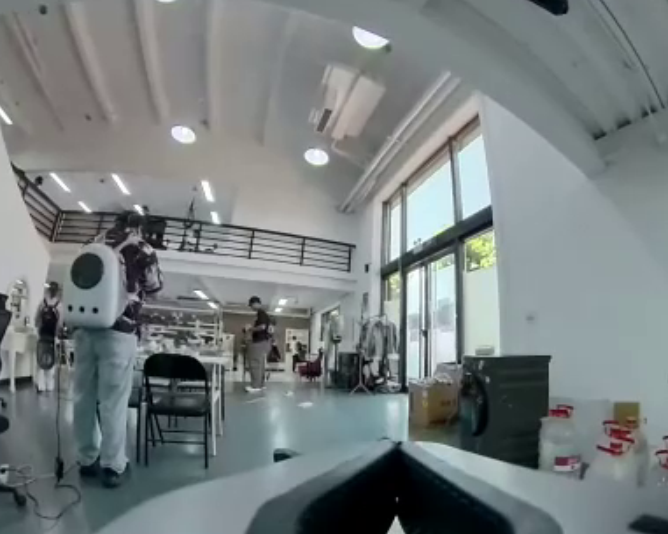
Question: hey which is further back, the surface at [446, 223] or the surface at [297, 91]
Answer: The surface at [297, 91].

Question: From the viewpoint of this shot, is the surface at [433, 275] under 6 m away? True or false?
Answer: True.

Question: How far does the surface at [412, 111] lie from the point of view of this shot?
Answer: 4.15 m.

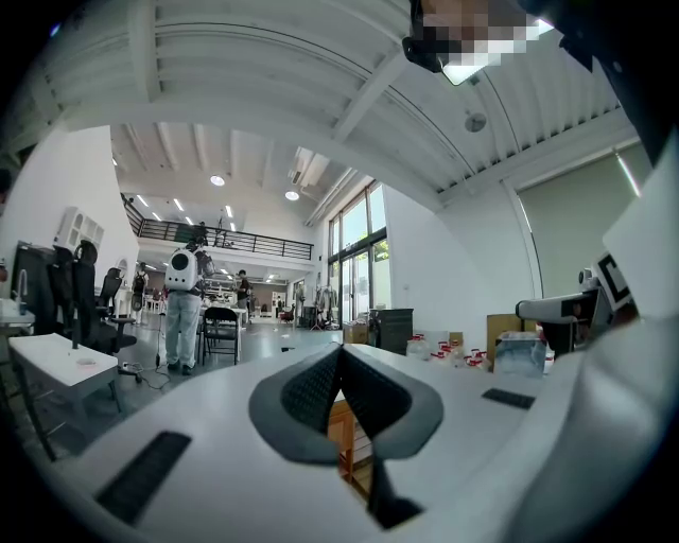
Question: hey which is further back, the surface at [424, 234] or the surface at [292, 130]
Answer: The surface at [424, 234].

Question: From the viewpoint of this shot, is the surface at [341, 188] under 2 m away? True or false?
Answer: False.

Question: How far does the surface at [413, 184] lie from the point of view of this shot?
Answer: 1.82 m.

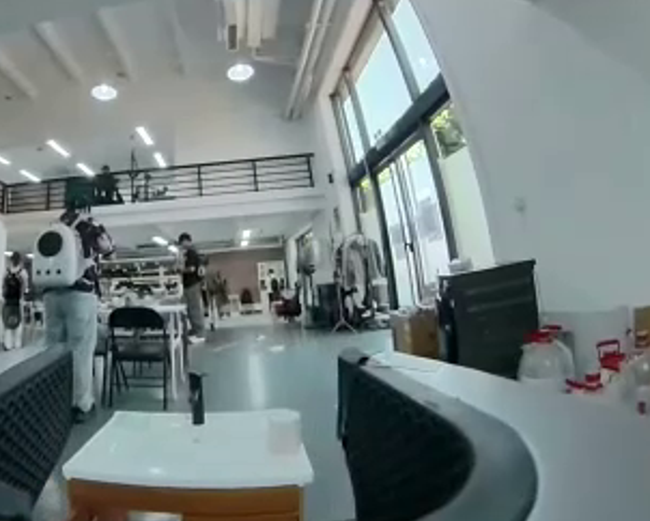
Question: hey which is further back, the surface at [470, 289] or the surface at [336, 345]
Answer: The surface at [336, 345].

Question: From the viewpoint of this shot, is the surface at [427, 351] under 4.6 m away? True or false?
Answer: True.

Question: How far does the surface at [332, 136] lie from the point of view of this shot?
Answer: 6.12 m.

